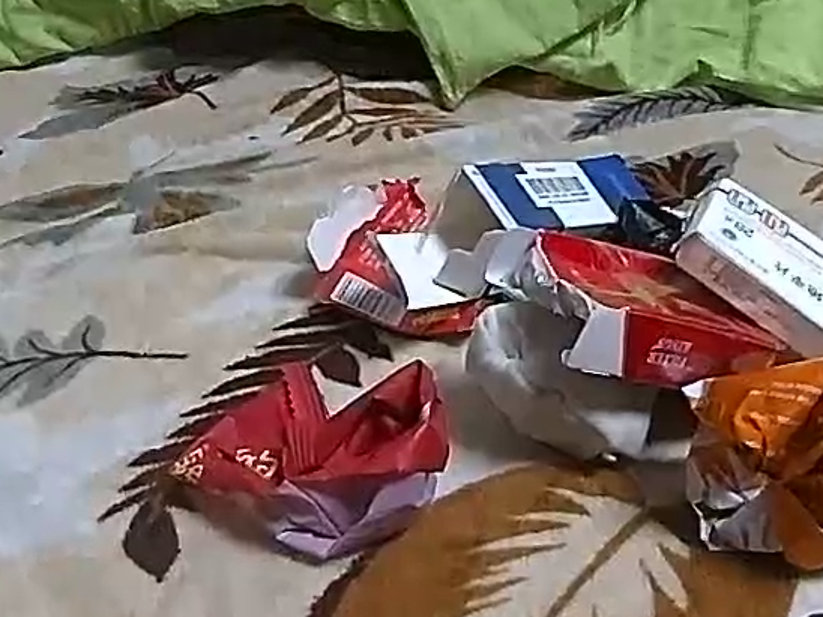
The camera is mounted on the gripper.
[request] Is the measured width of the red wrapper near (319,479) below 3 cm? (yes/no)
[reply] No
[request] To reach the red wrapper near (319,479), does the orange foil bag near (804,452) need to go left or right, judging by the image?
[reply] Left
